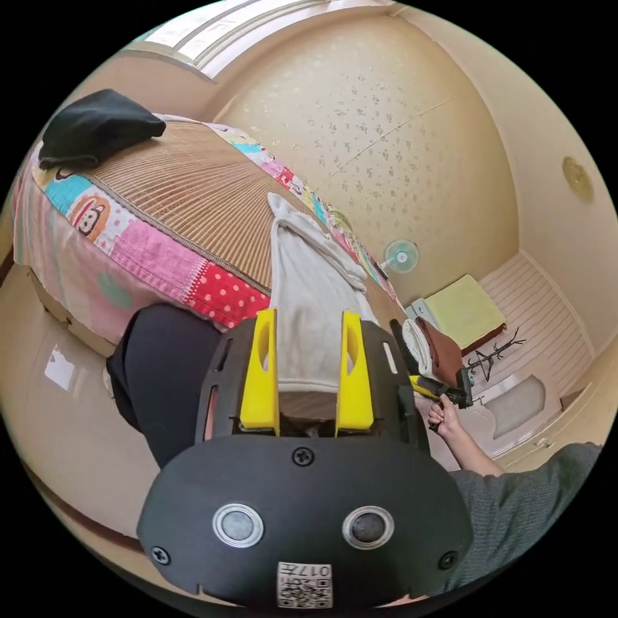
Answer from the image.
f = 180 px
Find a standing fan and give the pixel.
(401, 255)

Which is the more faraway one, the spot at pixel (188, 188) or the patchwork quilt at (161, 258)?
the spot at pixel (188, 188)

